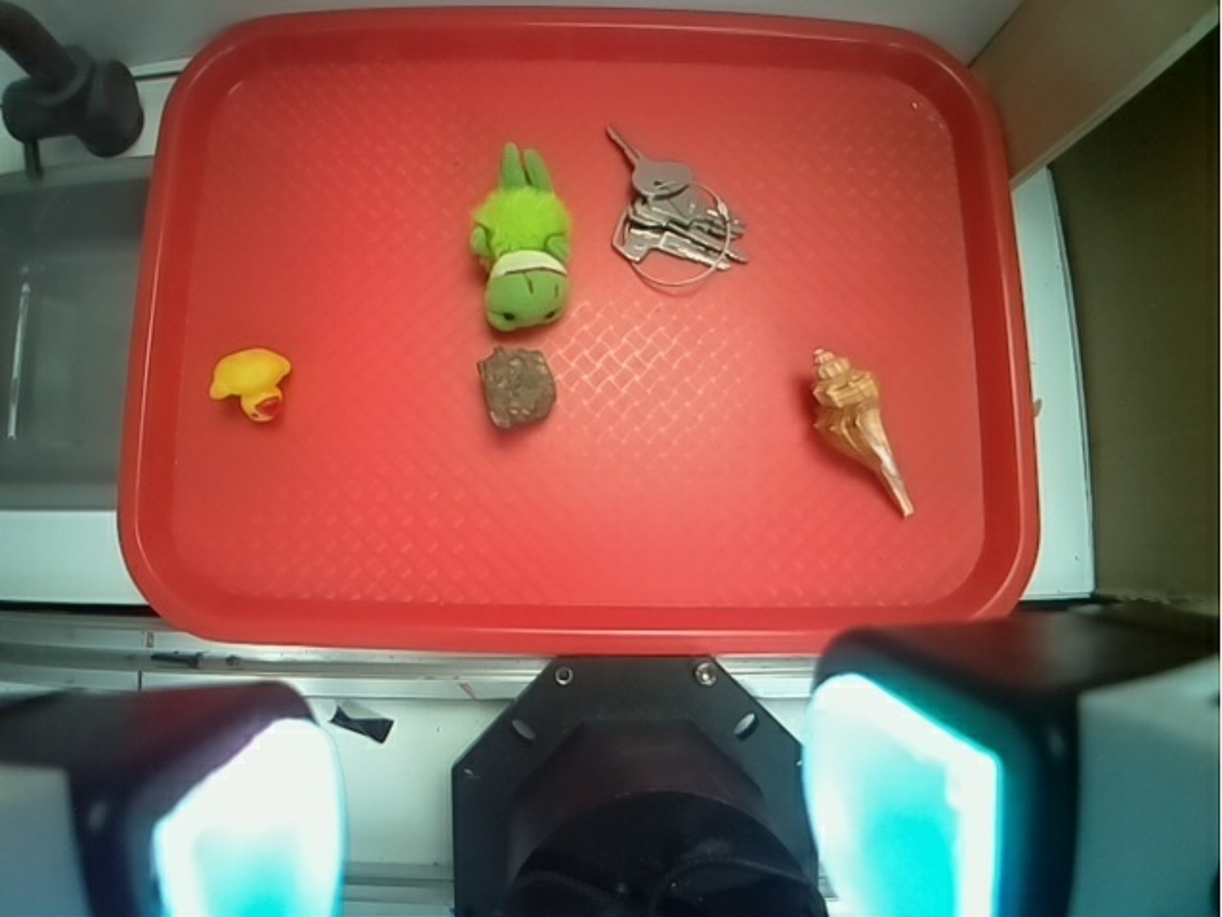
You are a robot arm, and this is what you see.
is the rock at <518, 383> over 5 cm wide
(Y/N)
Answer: N
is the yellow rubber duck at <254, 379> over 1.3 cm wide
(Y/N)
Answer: Y
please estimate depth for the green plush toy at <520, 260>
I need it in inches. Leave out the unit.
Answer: 10.2
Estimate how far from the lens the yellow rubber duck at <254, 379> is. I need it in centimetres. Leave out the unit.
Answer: 26.9
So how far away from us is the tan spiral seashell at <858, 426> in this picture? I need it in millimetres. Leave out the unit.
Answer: 269
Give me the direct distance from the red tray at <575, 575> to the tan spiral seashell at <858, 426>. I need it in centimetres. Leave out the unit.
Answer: 13.9
